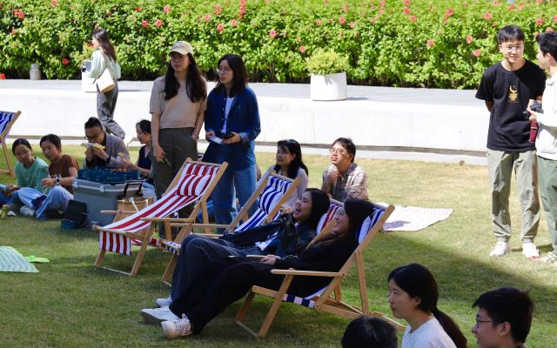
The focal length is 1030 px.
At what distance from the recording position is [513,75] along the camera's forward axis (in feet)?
26.7

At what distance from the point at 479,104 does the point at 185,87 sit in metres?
5.96

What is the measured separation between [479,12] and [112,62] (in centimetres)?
579

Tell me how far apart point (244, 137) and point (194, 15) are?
384 inches

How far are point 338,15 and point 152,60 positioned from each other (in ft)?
12.4

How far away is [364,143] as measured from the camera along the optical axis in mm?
14240

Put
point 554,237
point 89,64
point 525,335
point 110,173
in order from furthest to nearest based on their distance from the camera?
point 89,64
point 110,173
point 554,237
point 525,335

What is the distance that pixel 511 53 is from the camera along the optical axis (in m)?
8.01

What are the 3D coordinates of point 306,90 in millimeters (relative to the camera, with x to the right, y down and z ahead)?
(467, -1381, 17082)

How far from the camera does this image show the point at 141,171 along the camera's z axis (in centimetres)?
1024

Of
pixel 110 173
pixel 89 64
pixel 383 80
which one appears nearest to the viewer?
pixel 110 173

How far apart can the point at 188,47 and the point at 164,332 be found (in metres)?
3.45

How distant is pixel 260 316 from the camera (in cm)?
703

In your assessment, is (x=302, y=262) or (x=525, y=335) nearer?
(x=525, y=335)

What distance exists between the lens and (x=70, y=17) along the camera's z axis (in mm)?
19396

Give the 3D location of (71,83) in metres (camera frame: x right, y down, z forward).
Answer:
(-3.80, -1.67, 19.31)

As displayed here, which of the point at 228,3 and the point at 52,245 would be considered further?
the point at 228,3

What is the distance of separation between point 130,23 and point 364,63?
14.7 ft

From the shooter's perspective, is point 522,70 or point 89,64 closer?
point 522,70

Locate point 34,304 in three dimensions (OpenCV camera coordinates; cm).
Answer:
(-170, 91, 726)

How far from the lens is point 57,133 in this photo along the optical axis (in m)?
16.1

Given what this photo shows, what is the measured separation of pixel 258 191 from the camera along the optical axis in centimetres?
834

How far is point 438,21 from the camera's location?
16.3m
